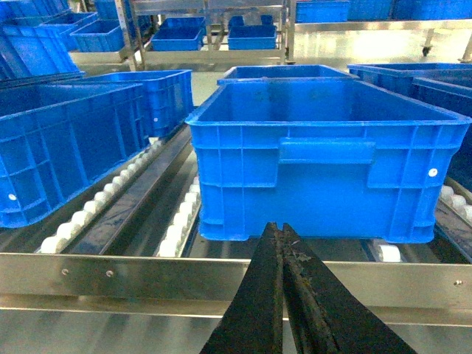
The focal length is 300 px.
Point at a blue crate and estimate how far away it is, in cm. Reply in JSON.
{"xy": [308, 154], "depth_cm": 32.9}
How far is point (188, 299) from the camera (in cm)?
36.4
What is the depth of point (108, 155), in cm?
62.5
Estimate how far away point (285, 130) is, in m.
0.329
